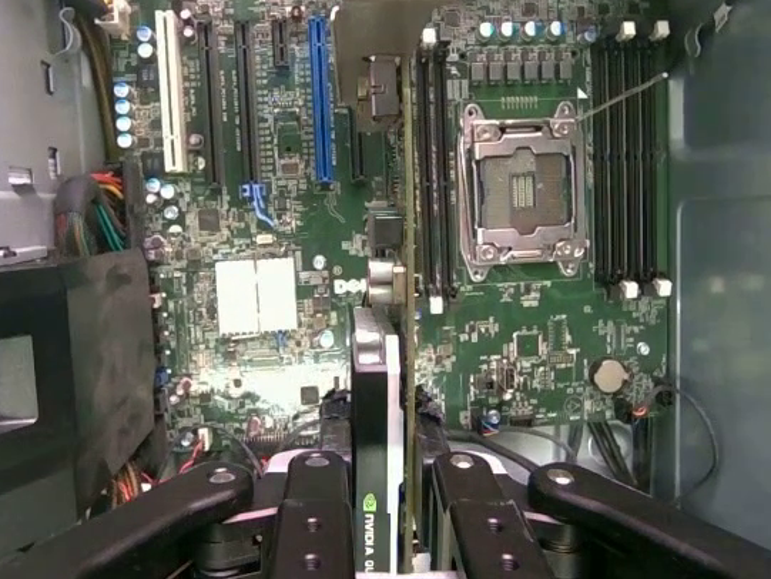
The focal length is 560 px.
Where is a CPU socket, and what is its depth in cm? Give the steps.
Pixel: (519, 164)
Edges: (518, 119), (524, 261)
Apparent size = √((524 - 518)² + (261 - 119)²) = 142 px
True size ≈ 8.2 cm
Depth = focal length × true size / apparent size = 560 × 8.2 / 142 = 32.3 cm
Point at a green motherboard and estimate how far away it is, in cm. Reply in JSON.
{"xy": [532, 324], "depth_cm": 33.7}
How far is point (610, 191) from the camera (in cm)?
33.2
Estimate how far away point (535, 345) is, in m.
0.34
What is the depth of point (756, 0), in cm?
26.6
